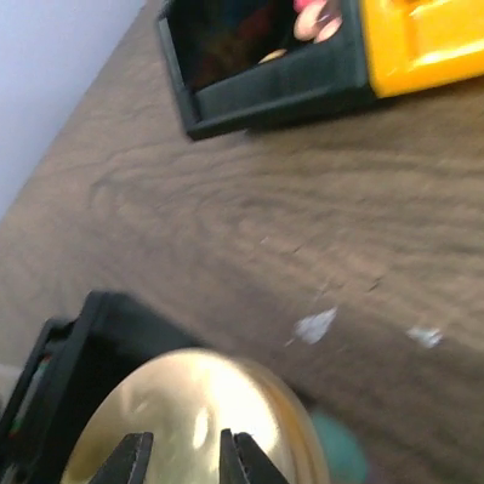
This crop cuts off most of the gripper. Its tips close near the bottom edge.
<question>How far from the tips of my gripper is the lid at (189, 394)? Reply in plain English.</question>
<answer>Looks like 3.1 cm.</answer>
